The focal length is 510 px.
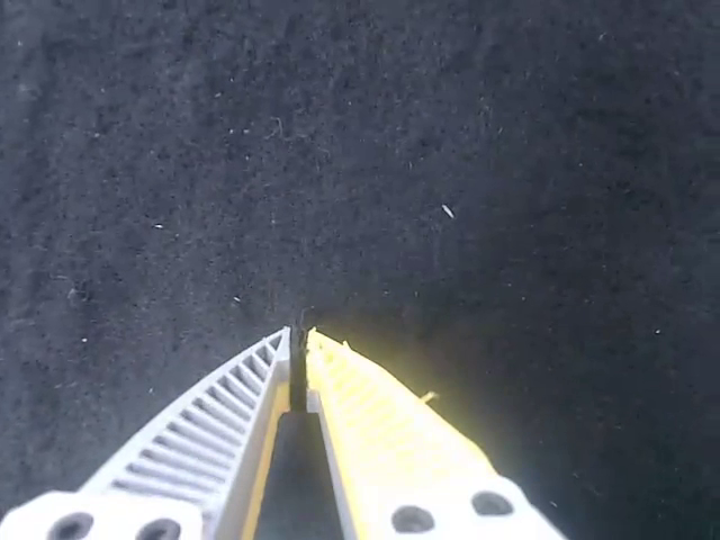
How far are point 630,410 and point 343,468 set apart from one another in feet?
0.284

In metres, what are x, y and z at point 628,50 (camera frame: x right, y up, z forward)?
(0.075, 0.057, 0.137)

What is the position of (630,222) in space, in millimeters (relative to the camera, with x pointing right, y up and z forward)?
(74, 11, 134)

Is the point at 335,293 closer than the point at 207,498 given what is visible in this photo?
No

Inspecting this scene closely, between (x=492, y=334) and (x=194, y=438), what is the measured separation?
7.9 centimetres

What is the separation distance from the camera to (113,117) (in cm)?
14.2

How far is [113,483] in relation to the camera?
77mm

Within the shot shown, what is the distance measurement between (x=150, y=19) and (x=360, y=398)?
119mm

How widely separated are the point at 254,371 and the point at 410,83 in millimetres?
86

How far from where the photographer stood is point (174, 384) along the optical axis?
0.136 m

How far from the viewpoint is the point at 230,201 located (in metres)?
0.139

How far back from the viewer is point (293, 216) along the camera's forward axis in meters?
0.138

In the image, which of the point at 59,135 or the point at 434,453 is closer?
the point at 434,453

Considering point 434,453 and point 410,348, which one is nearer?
point 434,453

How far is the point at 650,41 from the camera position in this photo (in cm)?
13.7

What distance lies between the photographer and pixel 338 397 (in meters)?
0.101

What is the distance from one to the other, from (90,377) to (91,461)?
0.87 inches

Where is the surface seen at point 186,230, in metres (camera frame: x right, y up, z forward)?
(-0.044, 0.009, 0.139)

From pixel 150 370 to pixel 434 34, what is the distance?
0.119m

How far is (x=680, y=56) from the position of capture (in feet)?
0.448

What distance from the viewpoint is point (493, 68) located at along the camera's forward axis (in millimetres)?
138
